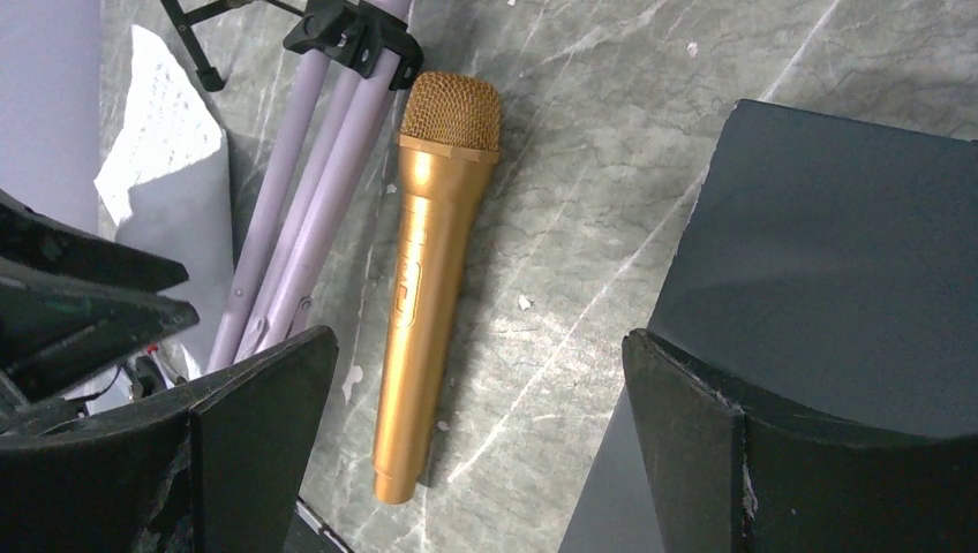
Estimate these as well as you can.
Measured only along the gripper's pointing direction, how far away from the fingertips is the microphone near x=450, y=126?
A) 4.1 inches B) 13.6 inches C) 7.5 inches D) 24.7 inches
A)
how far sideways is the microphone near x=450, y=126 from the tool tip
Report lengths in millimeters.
Left 15 millimeters.
